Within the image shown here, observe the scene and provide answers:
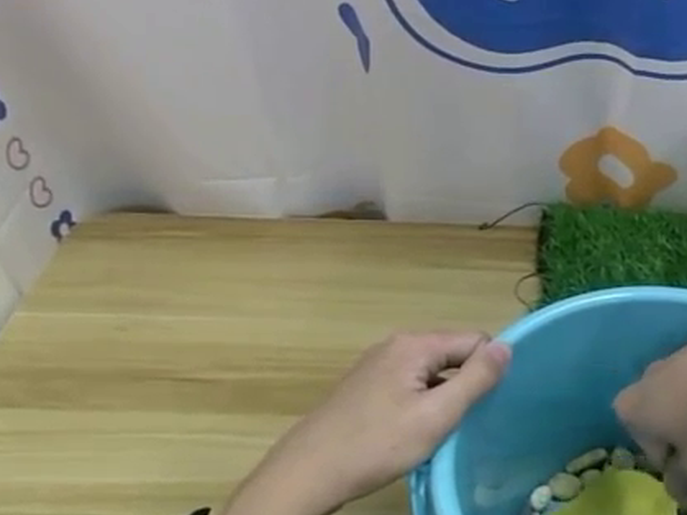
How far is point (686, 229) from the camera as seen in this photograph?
0.62 metres

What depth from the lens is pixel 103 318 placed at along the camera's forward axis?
0.69 m

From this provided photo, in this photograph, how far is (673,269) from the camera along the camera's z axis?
23.59 inches

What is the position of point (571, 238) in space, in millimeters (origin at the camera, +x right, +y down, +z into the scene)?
(180, -17, 625)

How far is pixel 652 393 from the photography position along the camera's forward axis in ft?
1.15

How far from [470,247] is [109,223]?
320 mm

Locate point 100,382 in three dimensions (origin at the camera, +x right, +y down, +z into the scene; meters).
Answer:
(-0.167, 0.100, 0.649)

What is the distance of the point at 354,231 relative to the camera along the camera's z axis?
2.384 ft

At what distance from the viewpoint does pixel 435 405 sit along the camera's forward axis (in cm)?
34.7

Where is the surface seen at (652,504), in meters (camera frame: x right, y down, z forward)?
(0.173, 0.161, 0.430)

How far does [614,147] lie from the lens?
0.59m

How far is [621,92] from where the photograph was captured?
1.782 ft

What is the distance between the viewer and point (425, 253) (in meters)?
0.69
